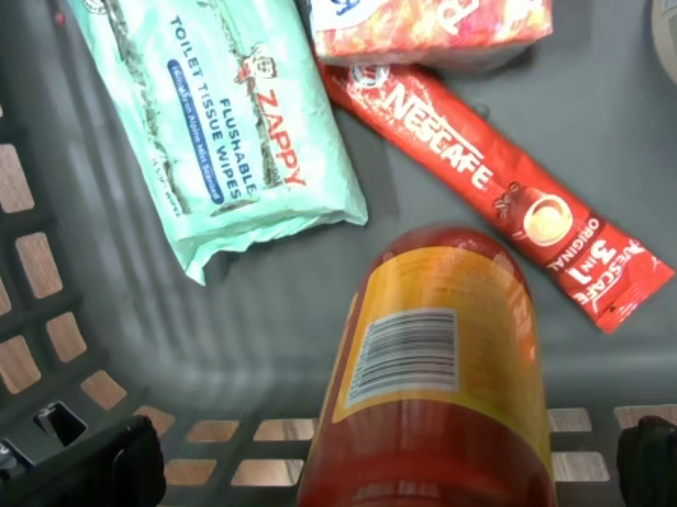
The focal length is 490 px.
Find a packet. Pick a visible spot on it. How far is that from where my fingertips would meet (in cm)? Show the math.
Where the fingertips would meet: at (392, 443), depth ≈ 9.5 cm
Packet: at (597, 261), depth ≈ 17.6 cm
Ahead = object depth - fingertip depth = 17.6 - 9.5 = 8.1 cm
Right of the fingertips ≈ 7.3 cm
Down from the fingertips ≈ -3.7 cm
Distance = sqrt(ahead^2 + right^2 + down^2) = sqrt(8.1^2 + 7.3^2 + (-3.7)^2) = 11.5 cm
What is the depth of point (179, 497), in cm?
17.5
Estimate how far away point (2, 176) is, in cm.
17.8
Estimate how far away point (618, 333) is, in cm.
19.2
